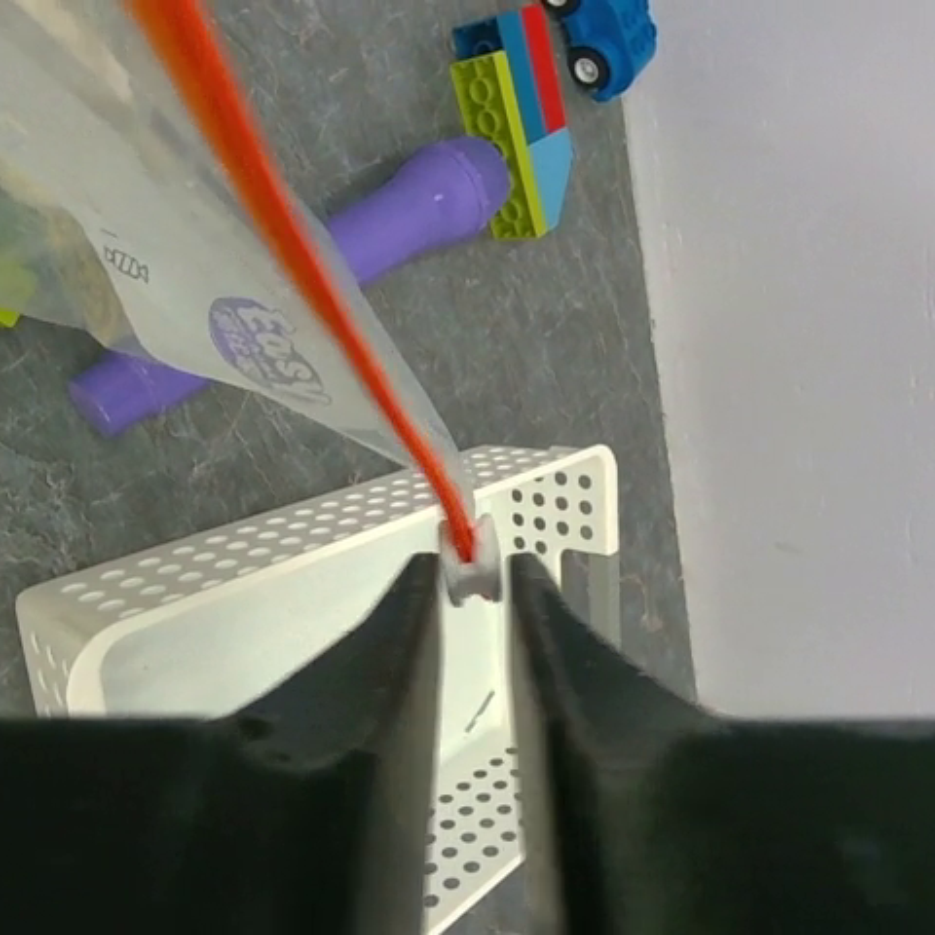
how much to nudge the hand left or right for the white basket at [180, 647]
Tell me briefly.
Something like 12.9 centimeters to the left.
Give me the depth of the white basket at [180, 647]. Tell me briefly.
About 36.3 centimeters from the camera.
